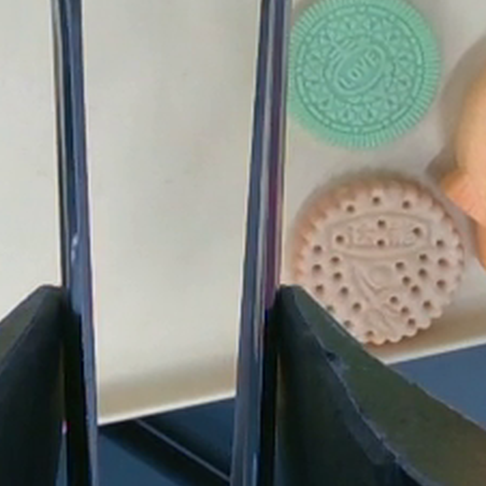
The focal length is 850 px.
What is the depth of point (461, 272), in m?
0.238
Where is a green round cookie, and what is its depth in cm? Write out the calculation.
Position in the image: (366, 52)
Opposite edges: (289, 67), (439, 67)
Size in pixels = 439 - 289 = 150 px
Actual size ~ 4.1 cm
Distance = focal length * actual size / size in pixels = 850 * 4.1 / 150 = 23.2 cm
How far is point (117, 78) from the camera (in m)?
0.241
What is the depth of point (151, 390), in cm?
25.8
